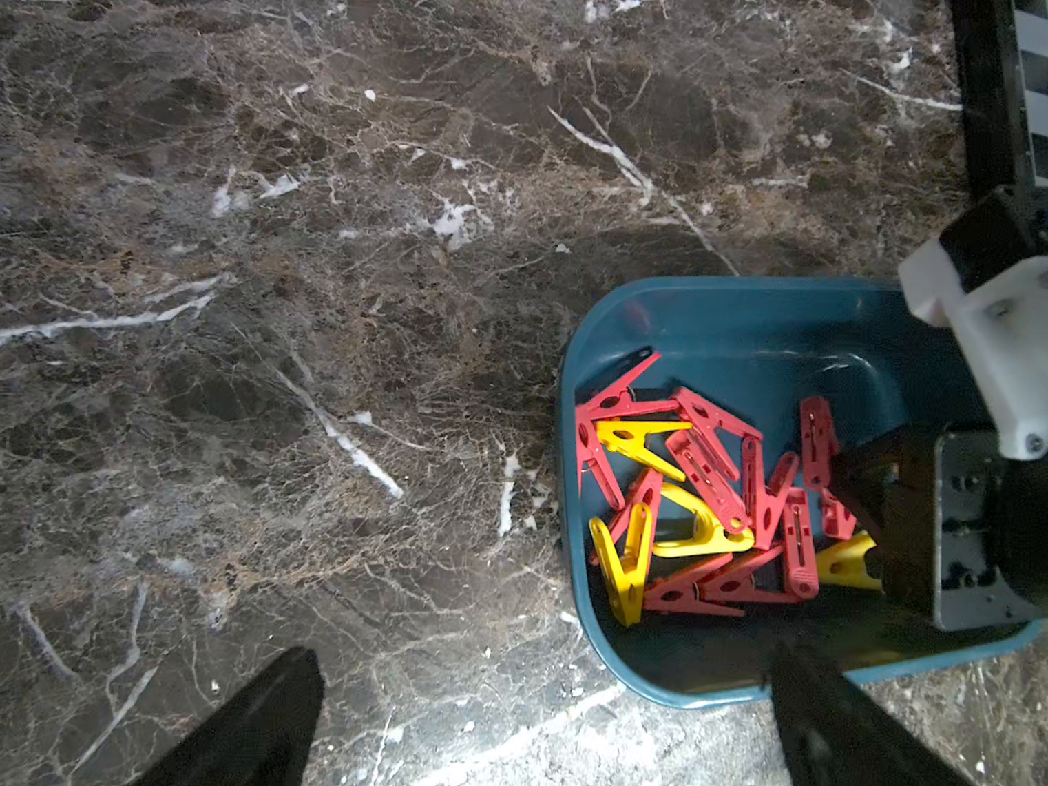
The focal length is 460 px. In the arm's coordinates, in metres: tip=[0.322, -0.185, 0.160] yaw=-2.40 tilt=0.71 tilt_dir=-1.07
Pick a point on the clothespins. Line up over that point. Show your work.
Clothespins: pixel (698, 501)
Where the gripper would land: (481, 572)
Offset right in the image ≈ 0.111 m
Offset up in the image ≈ 0.032 m
Image right, in the arm's axes = (cos(yaw), sin(yaw)) = (cos(-2.40), sin(-2.40)) = (-0.737, -0.675)
Image up, in the arm's axes = (-sin(yaw), cos(yaw)) = (0.675, -0.737)
Move = offset right × image right + offset up × image up = 0.111 × (-0.737, -0.675) + 0.032 × (0.675, -0.737) = (-0.060, -0.099) m
Target = tip + move = (0.322, -0.185) + (-0.060, -0.099) = (0.262, -0.284) m
Distance to move = √((-0.060)² + (-0.099)²) = 0.116 m
Already lined up (within 0.02 m)? 0.116 ≥ 0.02, so no
